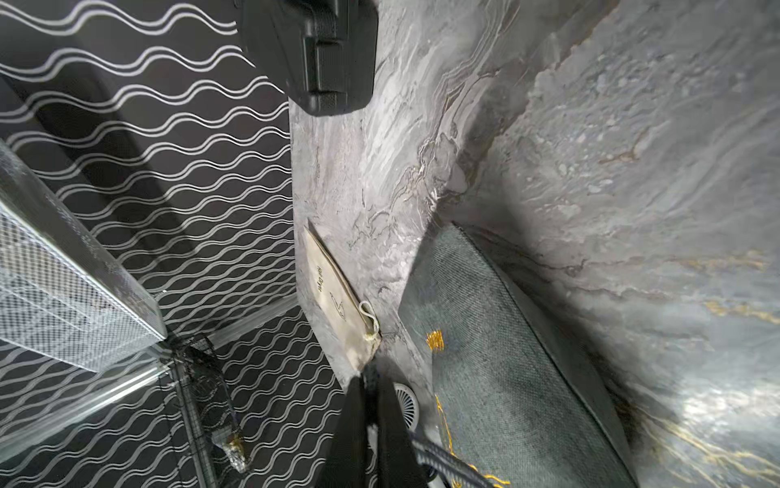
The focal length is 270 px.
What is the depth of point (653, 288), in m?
0.13
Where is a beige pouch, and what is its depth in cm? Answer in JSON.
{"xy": [342, 295], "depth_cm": 48.8}
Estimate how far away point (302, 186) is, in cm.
50.5
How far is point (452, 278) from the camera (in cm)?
17.3
